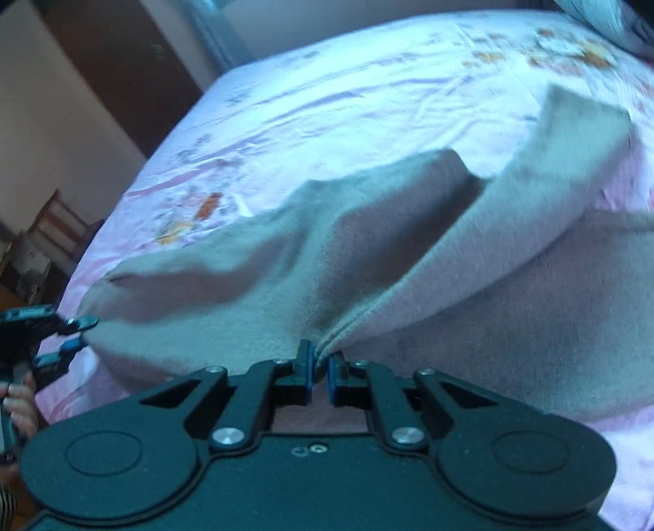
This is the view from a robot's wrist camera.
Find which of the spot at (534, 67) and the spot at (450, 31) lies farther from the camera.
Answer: The spot at (450, 31) is more distant.
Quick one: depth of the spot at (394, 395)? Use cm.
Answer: The spot at (394, 395) sits about 7.5 centimeters away.
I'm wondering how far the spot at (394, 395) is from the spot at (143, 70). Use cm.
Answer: I'd say 227.2 centimeters.
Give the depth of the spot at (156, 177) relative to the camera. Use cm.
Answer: Close to 63.1 centimeters.
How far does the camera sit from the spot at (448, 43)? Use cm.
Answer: The spot at (448, 43) sits about 49.5 centimeters away.
